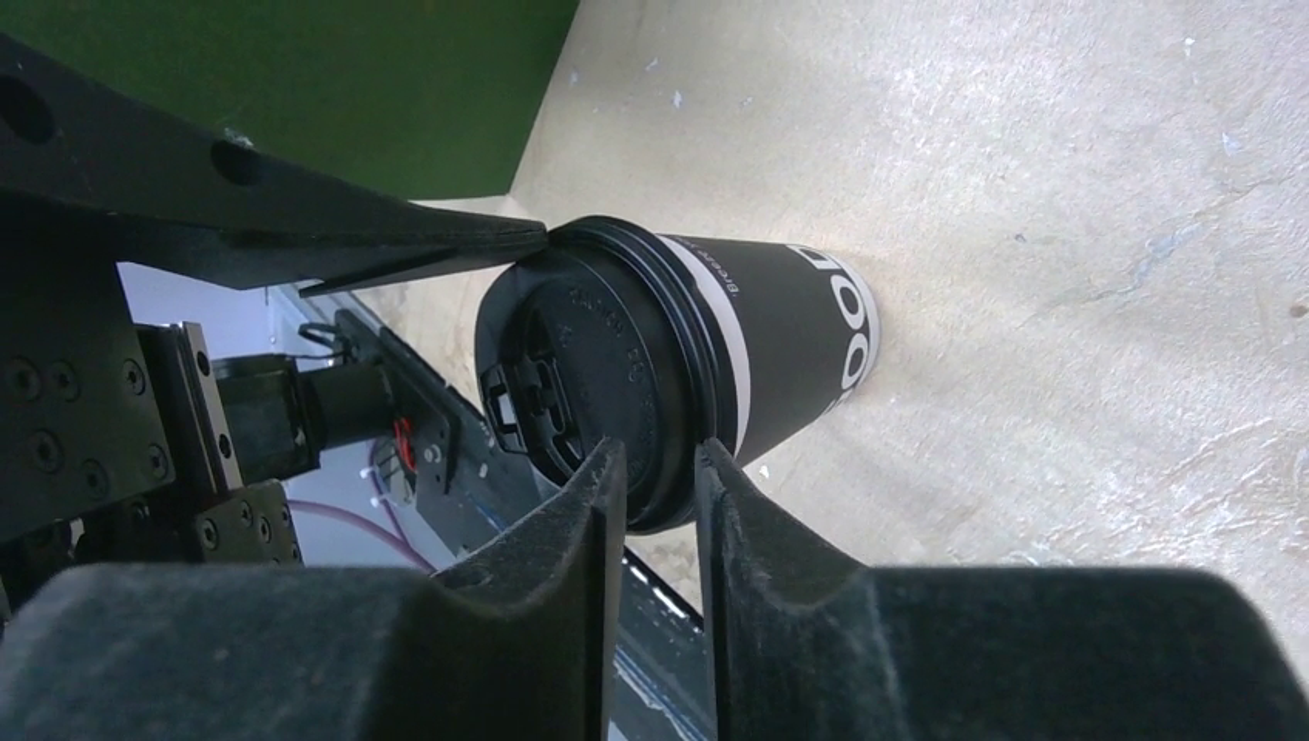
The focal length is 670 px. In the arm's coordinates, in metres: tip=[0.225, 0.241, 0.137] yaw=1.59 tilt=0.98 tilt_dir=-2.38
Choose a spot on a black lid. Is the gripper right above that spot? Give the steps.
Black lid: at (584, 385)
Going straight down, the gripper lands at: (749, 420)
Offset right in the picture ≈ -0.032 m
Offset up in the picture ≈ 0.010 m
Picture right, in the arm's axes = (cos(yaw), sin(yaw)) = (cos(1.59), sin(1.59)) = (-0.019, 1.000)
Picture up, in the arm's axes = (-sin(yaw), cos(yaw)) = (-1.000, -0.019)
Move = offset right × picture right + offset up × picture up = -0.032 × (-0.019, 1.000) + 0.010 × (-1.000, -0.019) = (-0.009, -0.032) m
Goal = tip + move = (0.225, 0.241) + (-0.009, -0.032) = (0.216, 0.209) m
Distance to move = √((-0.009)² + (-0.032)²) = 0.033 m
Lined up (within 0.02 m)? 0.033 ≥ 0.02, so no
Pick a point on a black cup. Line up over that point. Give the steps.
Black cup: at (666, 343)
Going straight down, the gripper lands at: (749, 420)
Offset right in the picture ≈ -0.008 m
Offset up in the picture ≈ 0.022 m
Picture right, in the arm's axes = (cos(yaw), sin(yaw)) = (cos(1.59), sin(1.59)) = (-0.019, 1.000)
Picture up, in the arm's axes = (-sin(yaw), cos(yaw)) = (-1.000, -0.019)
Move = offset right × picture right + offset up × picture up = -0.008 × (-0.019, 1.000) + 0.022 × (-1.000, -0.019) = (-0.022, -0.008) m
Goal = tip + move = (0.225, 0.241) + (-0.022, -0.008) = (0.203, 0.233) m
Distance to move = √((-0.022)² + (-0.008)²) = 0.023 m
Lined up before moving (within 0.02 m)? 0.023 ≥ 0.02, so no
